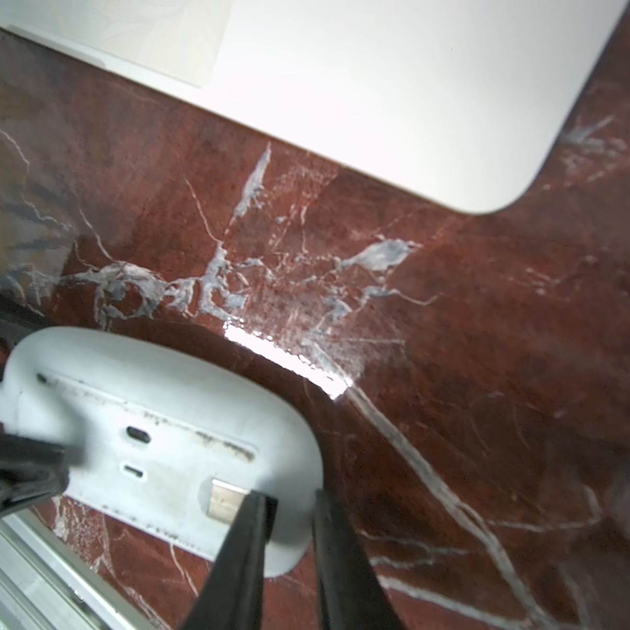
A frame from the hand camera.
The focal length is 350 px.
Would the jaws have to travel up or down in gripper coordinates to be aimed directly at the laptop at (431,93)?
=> Up.
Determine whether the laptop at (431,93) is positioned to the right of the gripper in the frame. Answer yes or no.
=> Yes.
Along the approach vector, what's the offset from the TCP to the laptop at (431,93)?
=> 2.7 centimetres.
